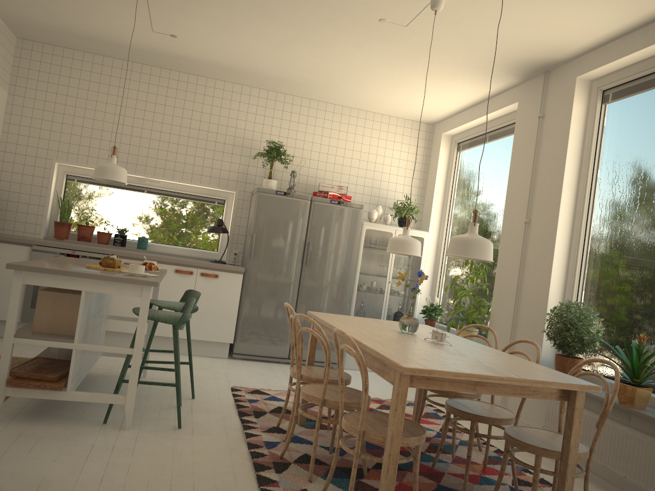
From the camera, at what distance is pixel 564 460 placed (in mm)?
2449

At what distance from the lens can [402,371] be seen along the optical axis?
2.17 meters

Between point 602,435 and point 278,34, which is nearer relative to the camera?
point 602,435

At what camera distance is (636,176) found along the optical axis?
149 inches

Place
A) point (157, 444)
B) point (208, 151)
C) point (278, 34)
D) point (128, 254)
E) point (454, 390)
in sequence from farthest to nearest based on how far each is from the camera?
point (208, 151), point (128, 254), point (278, 34), point (157, 444), point (454, 390)

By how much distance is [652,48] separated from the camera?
143 inches

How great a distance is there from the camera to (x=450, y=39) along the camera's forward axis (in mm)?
4281

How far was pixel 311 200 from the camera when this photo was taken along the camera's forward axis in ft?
19.4

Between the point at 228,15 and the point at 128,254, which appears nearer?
the point at 228,15

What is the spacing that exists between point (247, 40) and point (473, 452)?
371cm

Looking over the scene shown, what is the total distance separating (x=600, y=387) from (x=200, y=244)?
15.5 feet

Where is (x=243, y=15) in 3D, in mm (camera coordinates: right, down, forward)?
(-649, -1742, 4376)

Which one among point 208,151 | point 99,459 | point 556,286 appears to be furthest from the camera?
point 208,151

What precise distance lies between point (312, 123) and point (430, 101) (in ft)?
4.46

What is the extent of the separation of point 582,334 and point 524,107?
2.15 m

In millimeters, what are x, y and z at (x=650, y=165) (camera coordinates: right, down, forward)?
(2092, -489, 3676)

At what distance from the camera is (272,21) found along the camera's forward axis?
4407 mm

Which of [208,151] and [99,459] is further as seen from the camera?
[208,151]

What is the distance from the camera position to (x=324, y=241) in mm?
5910

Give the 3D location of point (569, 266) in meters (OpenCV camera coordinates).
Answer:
(1.81, 0.19, 4.25)

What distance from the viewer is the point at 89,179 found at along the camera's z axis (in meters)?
6.01

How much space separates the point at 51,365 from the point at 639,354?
3.47 m

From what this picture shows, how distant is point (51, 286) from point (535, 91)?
3.97 meters
